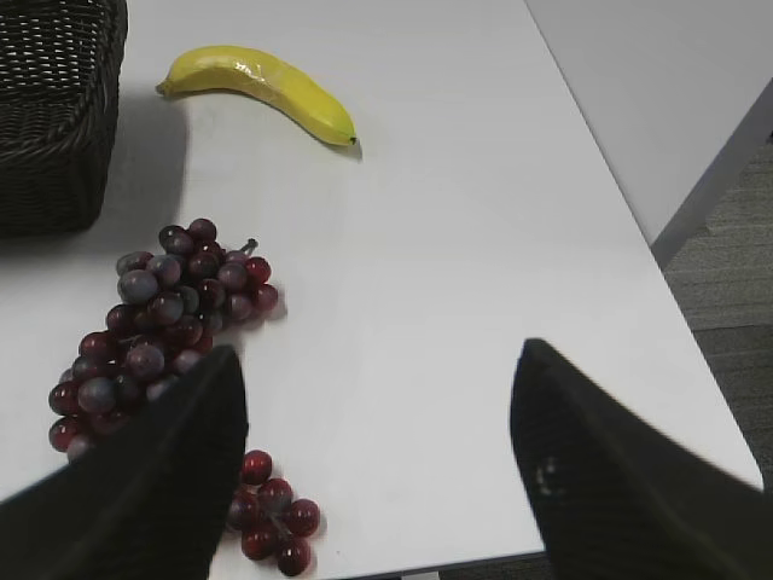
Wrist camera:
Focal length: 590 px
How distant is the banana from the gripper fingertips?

17.5 inches

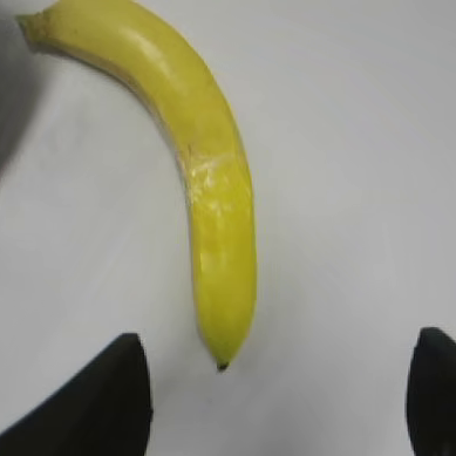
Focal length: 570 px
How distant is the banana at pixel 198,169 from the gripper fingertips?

6.8 inches

